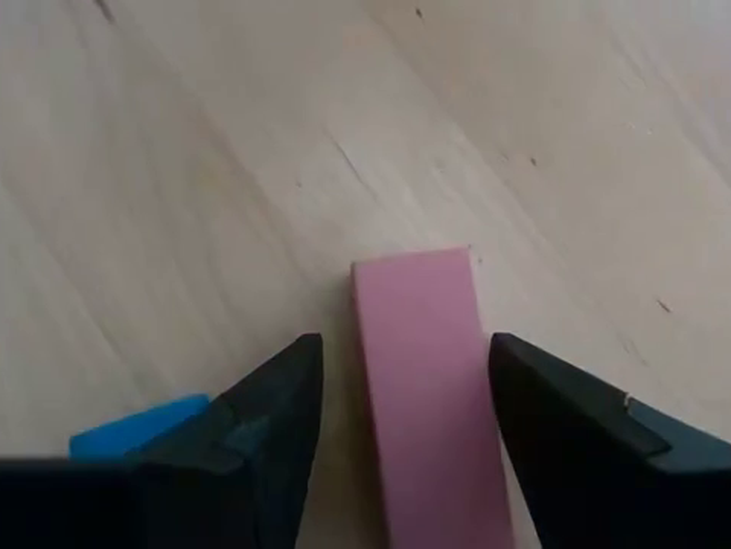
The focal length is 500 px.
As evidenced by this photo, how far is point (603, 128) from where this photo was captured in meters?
0.122

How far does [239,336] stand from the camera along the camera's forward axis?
0.110 metres

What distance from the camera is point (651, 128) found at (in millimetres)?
123

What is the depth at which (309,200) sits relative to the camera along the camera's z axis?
0.115m

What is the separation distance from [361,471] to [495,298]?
0.161ft

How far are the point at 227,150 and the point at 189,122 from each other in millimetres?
11

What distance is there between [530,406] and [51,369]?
99 millimetres

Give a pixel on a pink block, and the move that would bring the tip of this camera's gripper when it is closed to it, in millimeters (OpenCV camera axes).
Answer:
(424, 388), offset (1, 4, -12)

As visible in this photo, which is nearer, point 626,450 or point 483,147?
point 626,450

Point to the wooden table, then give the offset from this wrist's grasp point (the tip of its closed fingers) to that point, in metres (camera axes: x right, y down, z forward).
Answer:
(108,168), offset (-0.069, -0.043, 0.004)

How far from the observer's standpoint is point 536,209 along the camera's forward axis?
0.387ft

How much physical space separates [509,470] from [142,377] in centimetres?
8.2

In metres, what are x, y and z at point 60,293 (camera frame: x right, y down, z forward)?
(-0.067, 0.004, 0.108)

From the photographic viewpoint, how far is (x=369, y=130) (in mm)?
118

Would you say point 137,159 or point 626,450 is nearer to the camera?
point 626,450

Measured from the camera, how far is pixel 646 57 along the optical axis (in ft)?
0.412

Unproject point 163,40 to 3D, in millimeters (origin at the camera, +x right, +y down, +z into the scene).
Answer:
(-48, -56, 118)

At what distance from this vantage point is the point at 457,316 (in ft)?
0.328
